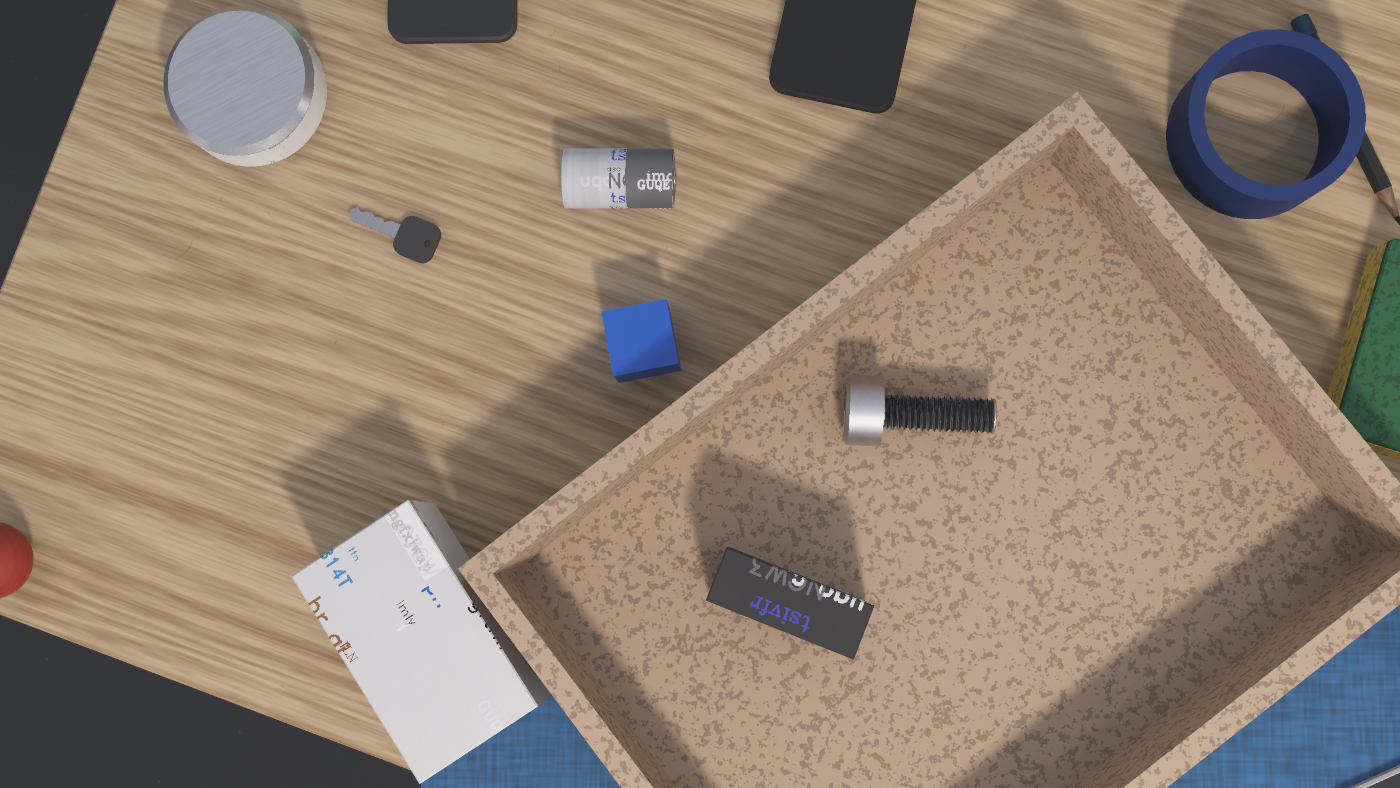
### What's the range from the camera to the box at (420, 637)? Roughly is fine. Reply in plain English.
The box at (420, 637) appears at a camera distance of 82 cm.

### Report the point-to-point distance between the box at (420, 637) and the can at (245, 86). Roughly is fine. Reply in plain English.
distance from the box at (420, 637) to the can at (245, 86) is roughly 32 cm

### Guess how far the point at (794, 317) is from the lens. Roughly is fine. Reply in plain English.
The camera sees the point at (794, 317) at a depth of 82 cm.

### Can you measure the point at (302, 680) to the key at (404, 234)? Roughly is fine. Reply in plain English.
The direct distance between the point at (302, 680) and the key at (404, 234) works out to 26 cm.

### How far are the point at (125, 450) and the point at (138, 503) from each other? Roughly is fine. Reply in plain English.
Measured in 3D, the distance from the point at (125, 450) to the point at (138, 503) is 3 cm.

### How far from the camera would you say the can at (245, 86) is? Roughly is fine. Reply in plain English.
From the viewpoint of this photo, the can at (245, 86) is 89 cm away.

